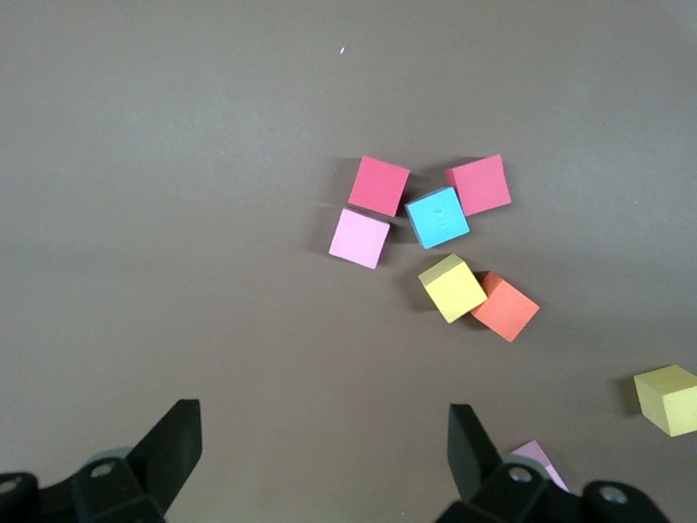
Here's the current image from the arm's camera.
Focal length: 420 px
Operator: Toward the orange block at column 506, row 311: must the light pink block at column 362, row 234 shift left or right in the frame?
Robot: right
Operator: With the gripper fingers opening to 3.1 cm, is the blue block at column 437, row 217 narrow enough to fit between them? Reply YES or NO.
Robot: NO
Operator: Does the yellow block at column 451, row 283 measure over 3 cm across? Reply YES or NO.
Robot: YES
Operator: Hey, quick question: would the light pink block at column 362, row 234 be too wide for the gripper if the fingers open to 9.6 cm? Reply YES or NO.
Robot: NO
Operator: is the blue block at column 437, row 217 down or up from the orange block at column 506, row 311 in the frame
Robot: up
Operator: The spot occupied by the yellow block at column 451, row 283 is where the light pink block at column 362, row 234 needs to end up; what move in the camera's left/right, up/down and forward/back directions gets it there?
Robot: right: 11.2 cm, down: 6.1 cm, forward: 0.3 cm
